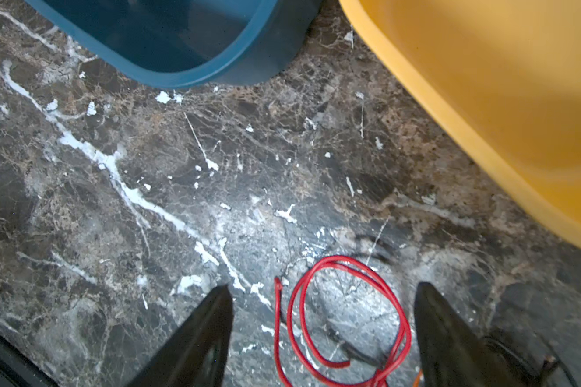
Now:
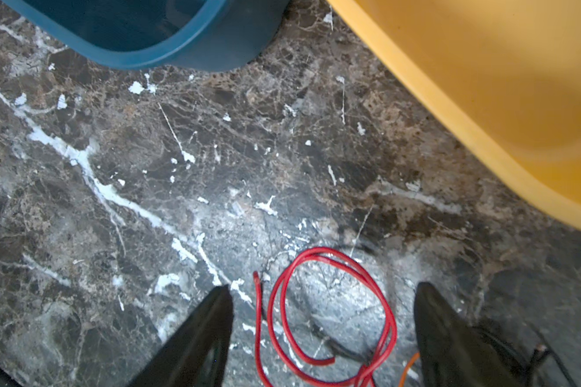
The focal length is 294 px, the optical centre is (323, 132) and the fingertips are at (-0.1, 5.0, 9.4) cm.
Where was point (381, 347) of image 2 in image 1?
[395, 352]
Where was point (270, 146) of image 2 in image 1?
[290, 156]
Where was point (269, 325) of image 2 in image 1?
[287, 328]
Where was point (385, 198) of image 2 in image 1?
[401, 210]
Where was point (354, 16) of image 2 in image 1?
[374, 37]
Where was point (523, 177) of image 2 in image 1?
[532, 196]
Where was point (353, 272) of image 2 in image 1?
[370, 279]
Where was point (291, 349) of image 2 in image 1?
[308, 351]
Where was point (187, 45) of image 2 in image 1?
[226, 67]
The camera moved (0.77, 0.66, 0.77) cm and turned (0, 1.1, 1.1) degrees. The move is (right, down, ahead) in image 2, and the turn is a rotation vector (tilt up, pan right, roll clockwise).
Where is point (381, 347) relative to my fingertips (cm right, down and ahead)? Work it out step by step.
Same point in image 1: (395, 352)
Lens distortion: small
With the camera's turn undone = (395, 352) rotated by (0, -1.1, -1.1) degrees = (393, 350)
Disparity in x = 393 - 381 = 12 px
Pixels from centre = 393 - 323 = 70 px
Depth = (focal length * move right - pixels from centre * move ahead) / disparity = (294 * 0.77 - 70 * 0.77) / 12 = (226.38 - 53.9) / 12 = 172.48 / 12 = 14.4 cm
Right of the camera ≈ 2.8 cm
Down from the camera ≈ 9.9 cm
Offset = (right, down, depth) - fingertips = (2.8, 9.9, 14.4) - (-0.1, 5.0, 9.4) = (2.9, 4.9, 5.0) cm
Is that point where the fingertips would close? no
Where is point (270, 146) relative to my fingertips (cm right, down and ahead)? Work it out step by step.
Same point in image 1: (290, 156)
Lens distortion: small
With the camera's turn undone = (290, 156) rotated by (0, -1.1, -1.1) degrees = (285, 157)
Disparity in x = 285 - 270 = 15 px
Pixels from centre = 285 - 323 = -38 px
Depth = (focal length * move right - pixels from centre * move ahead) / disparity = (294 * 0.77 - (-38) * 0.77) / 15 = (226.38 - (-29.26)) / 15 = 255.64 / 15 = 17.0 cm
Right of the camera = (x - centre x) * depth / focal length = (270 - 323) * 17.0 / 294 = -3.1 cm
Down from the camera = (y - centre y) * depth / focal length = (146 - 132) * 17.0 / 294 = 0.8 cm
Offset = (right, down, depth) - fingertips = (-3.1, 0.8, 17.0) - (-0.1, 5.0, 9.4) = (-3.0, -4.2, 7.6) cm
Is that point where the fingertips would close? no
